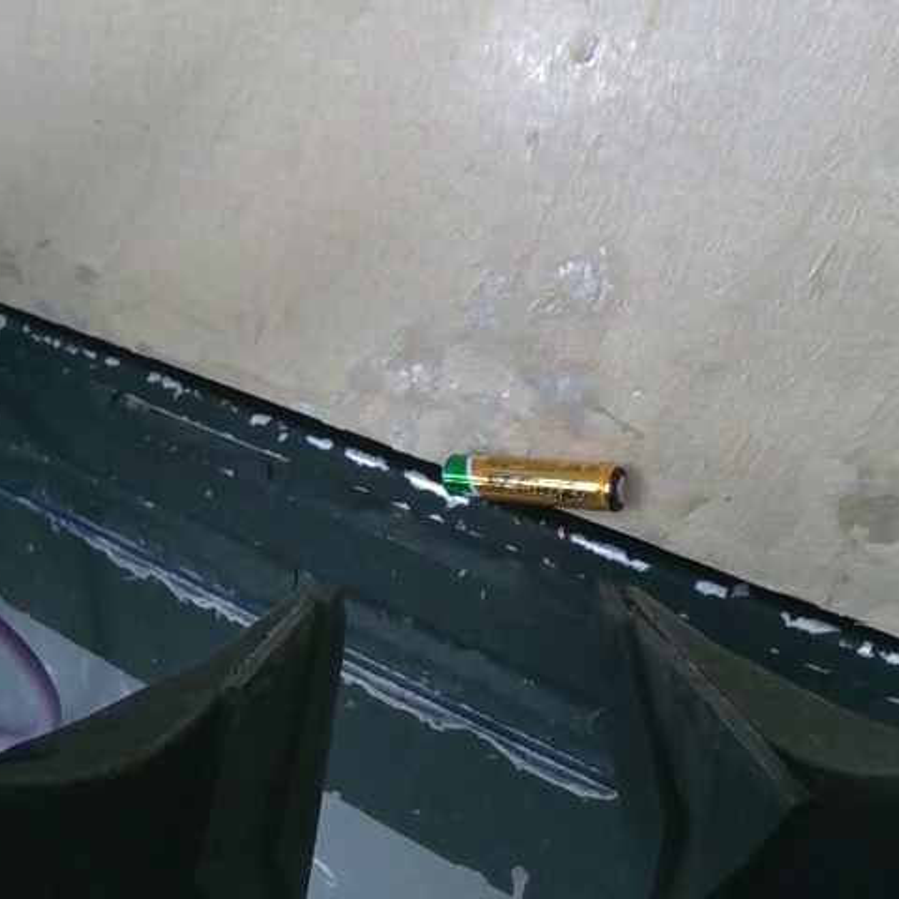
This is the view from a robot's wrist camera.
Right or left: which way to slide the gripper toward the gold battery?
Going by the photo, right.
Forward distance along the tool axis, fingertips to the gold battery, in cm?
Estimated 4 cm.
